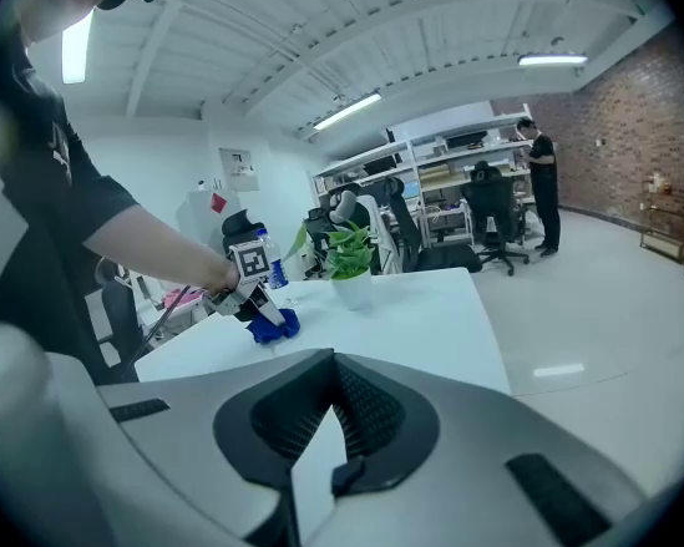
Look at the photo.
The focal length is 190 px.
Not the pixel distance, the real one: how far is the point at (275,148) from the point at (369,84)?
It's about 192.6 cm.
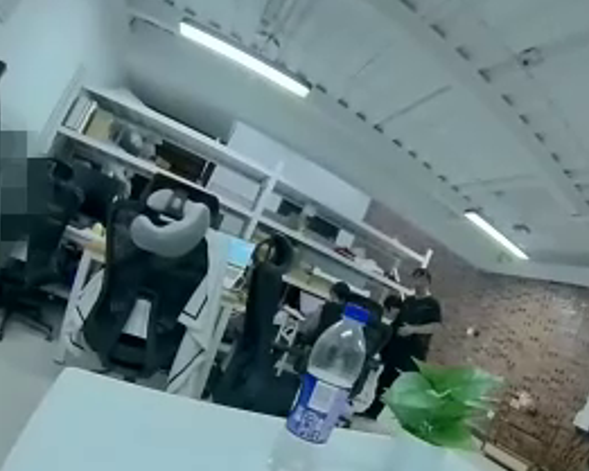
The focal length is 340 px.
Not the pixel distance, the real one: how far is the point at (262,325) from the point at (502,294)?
It's about 455.3 cm.
